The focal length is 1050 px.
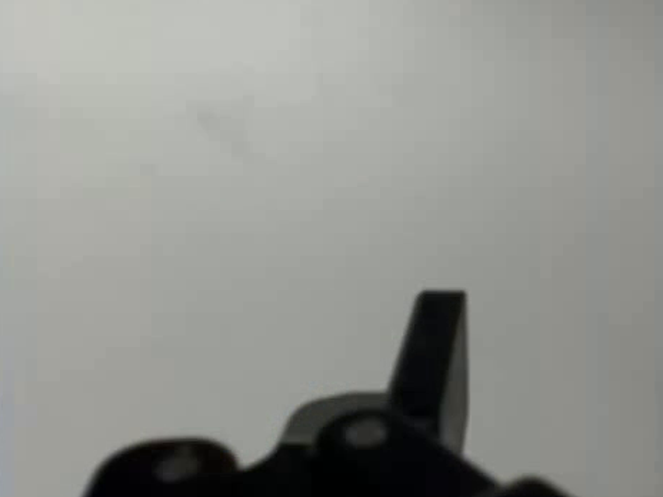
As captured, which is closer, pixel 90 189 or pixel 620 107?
pixel 620 107

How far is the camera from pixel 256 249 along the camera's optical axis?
415 mm

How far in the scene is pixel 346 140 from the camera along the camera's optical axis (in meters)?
0.409

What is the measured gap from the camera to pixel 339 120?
410 millimetres

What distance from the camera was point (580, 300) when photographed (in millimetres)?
395

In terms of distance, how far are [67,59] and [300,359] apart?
0.475ft

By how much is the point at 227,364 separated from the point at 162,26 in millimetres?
132

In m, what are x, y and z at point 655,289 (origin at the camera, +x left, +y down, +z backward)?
(-0.124, 0.016, -0.390)

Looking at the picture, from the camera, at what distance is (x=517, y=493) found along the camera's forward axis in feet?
0.317

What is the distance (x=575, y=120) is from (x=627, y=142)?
2.2 cm

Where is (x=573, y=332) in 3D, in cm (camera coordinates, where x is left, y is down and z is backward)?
(-9.2, 3.3, -39.5)

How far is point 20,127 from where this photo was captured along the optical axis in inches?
16.91

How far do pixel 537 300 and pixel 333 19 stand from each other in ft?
0.440

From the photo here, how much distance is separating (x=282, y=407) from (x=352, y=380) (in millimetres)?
28

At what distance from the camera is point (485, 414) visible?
401 millimetres

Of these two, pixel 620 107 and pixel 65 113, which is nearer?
pixel 620 107

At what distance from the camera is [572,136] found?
39.5 centimetres

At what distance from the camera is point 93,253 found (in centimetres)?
42.5

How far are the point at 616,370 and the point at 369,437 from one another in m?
0.297

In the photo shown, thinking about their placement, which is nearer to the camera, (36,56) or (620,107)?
(620,107)

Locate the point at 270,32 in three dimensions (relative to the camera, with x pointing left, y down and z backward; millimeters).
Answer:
(22, -83, -414)
